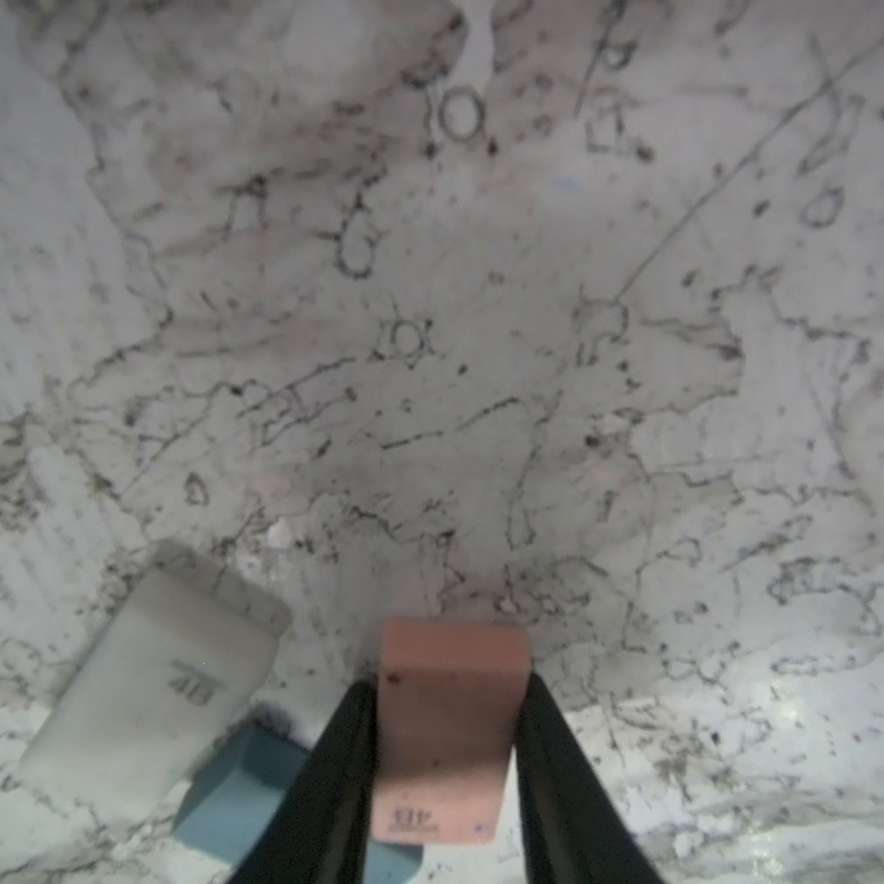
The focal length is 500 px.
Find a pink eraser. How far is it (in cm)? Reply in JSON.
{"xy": [452, 686], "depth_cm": 8.2}
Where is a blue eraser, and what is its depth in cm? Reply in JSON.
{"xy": [236, 793], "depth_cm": 9.0}
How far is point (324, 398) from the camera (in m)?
0.076
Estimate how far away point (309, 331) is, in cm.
7.2
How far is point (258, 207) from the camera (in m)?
0.066
